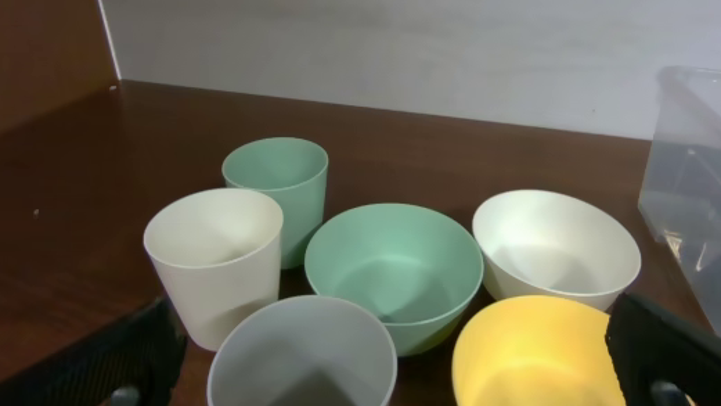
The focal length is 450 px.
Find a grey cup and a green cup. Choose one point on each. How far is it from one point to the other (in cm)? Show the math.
Grey cup: at (305, 358), depth ≈ 23.1 cm
Green cup: at (277, 166), depth ≈ 37.3 cm
Gap across the image ≈ 11.0 cm
Depth gap = 37.3 - 23.1 = 14.2 cm
Total distance = √(gap across the image² + depth gap²) = √(11.0² + 14.2²) = 18.0 cm
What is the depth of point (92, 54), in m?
0.656
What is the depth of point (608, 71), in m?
0.569
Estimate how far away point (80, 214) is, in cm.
40.8
